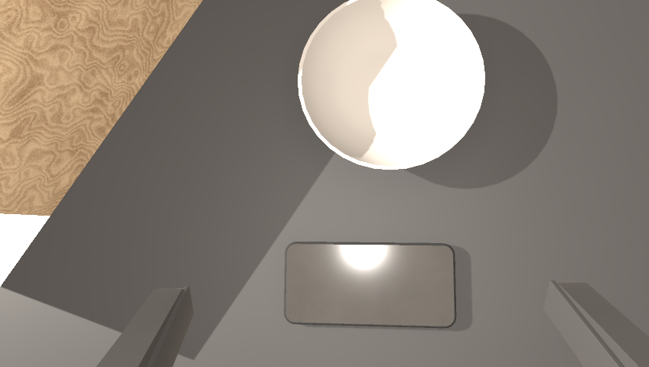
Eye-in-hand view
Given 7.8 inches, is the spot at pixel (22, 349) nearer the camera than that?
no
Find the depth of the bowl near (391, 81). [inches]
15.2 inches
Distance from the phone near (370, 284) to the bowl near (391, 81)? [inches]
7.0 inches
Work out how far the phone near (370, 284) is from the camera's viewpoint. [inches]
14.3 inches
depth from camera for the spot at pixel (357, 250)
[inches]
14.5 inches
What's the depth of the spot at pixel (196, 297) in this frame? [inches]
15.1 inches
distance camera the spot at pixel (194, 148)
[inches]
15.7 inches
